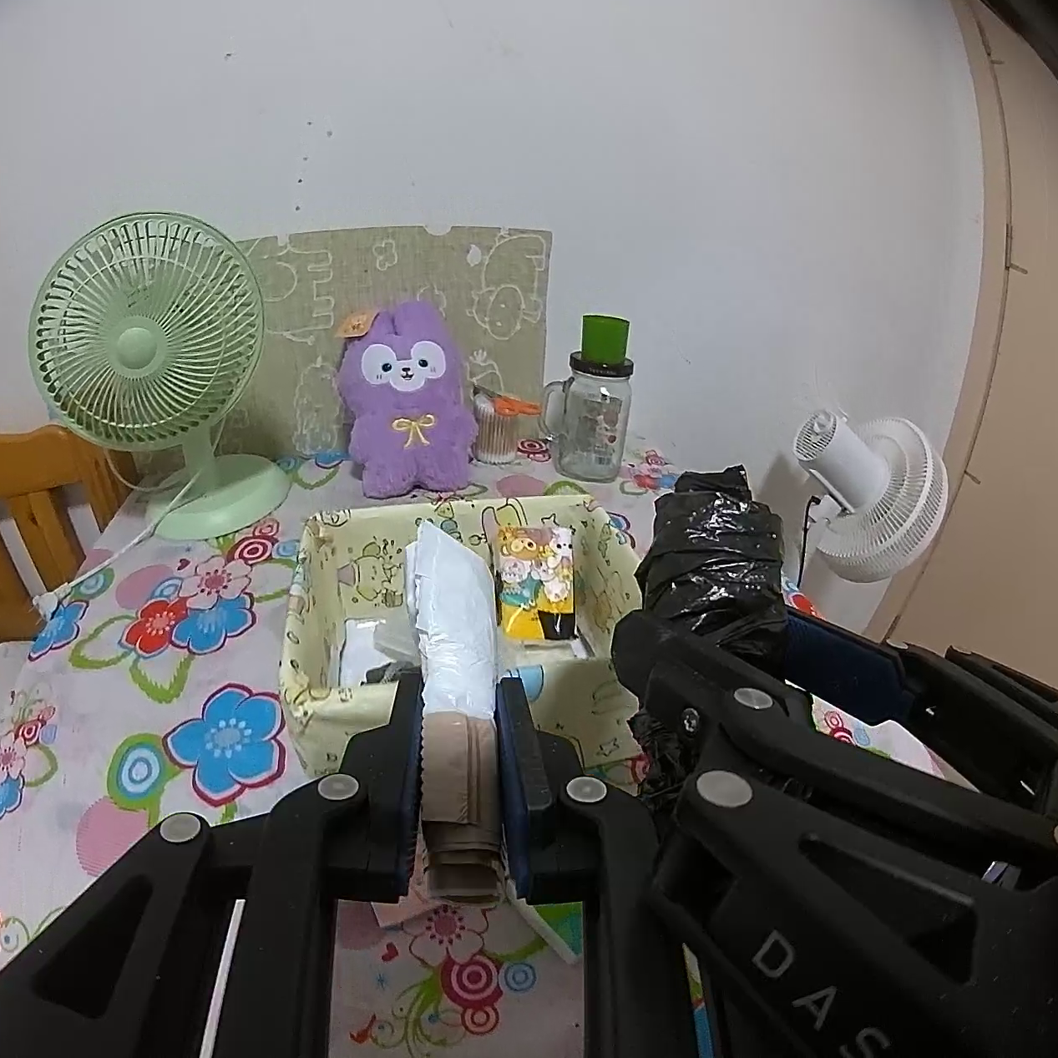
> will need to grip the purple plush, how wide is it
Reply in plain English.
It's about 12.2 centimetres across.
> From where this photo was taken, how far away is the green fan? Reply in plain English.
Estimated at 32.1 centimetres.
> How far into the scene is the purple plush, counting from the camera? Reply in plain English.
51.6 centimetres or so.
